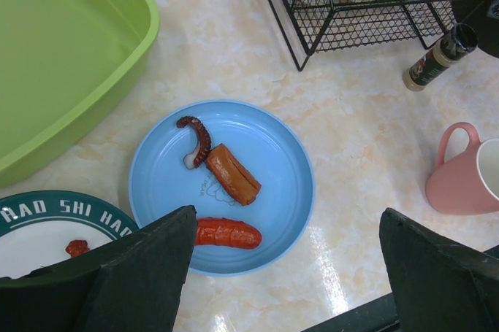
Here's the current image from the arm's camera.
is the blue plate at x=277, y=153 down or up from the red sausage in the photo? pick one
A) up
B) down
A
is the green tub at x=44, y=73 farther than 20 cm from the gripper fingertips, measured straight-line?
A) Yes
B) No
A
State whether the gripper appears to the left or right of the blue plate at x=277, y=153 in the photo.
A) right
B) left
A
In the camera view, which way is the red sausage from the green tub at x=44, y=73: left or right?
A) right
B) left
A
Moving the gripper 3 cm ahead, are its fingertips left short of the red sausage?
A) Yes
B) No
A
